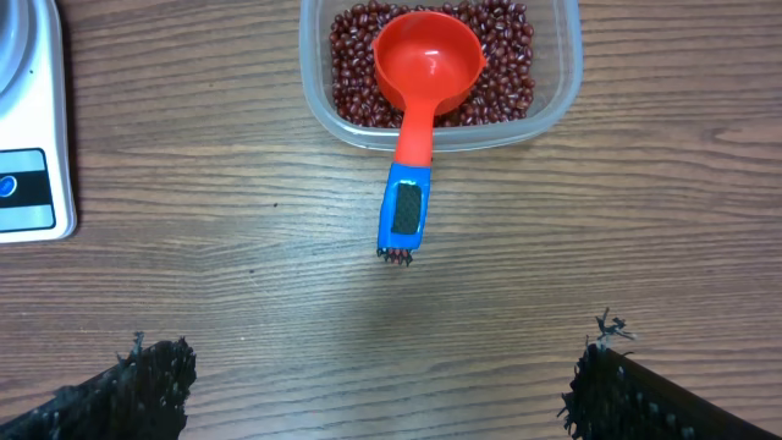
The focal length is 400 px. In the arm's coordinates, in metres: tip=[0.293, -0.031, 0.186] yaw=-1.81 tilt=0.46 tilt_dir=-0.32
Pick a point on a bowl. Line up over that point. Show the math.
Bowl: at (550, 72)
Going straight down, the gripper lands at: (378, 273)
Offset right in the picture ≈ 0.105 m
Offset up in the picture ≈ 0.130 m
Picture right, in the arm's axes = (cos(yaw), sin(yaw)) = (cos(-1.81), sin(-1.81)) = (-0.237, -0.972)
Picture up, in the arm's axes = (-sin(yaw), cos(yaw)) = (0.972, -0.237)
Move = offset right × picture right + offset up × picture up = 0.105 × (-0.237, -0.972) + 0.130 × (0.972, -0.237) = (0.101, -0.133) m
Goal = tip + move = (0.293, -0.031) + (0.101, -0.133) = (0.394, -0.164) m
Length of the move = √(0.101² + (-0.133)²) = 0.167 m
Lined up already (within 0.02 m)? 0.167 ≥ 0.02, so no
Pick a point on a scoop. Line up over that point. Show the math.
Scoop: at (430, 61)
Going straight down, the gripper lands at: (378, 273)
Offset right in the picture ≈ 0.033 m
Offset up in the picture ≈ 0.143 m
Picture right, in the arm's axes = (cos(yaw), sin(yaw)) = (cos(-1.81), sin(-1.81)) = (-0.237, -0.972)
Picture up, in the arm's axes = (-sin(yaw), cos(yaw)) = (0.972, -0.237)
Move = offset right × picture right + offset up × picture up = 0.033 × (-0.237, -0.972) + 0.143 × (0.972, -0.237) = (0.131, -0.066) m
Goal = tip + move = (0.293, -0.031) + (0.131, -0.066) = (0.424, -0.097) m
Length of the move = √(0.131² + (-0.066)²) = 0.147 m
Lined up already (within 0.02 m)? 0.147 ≥ 0.02, so no
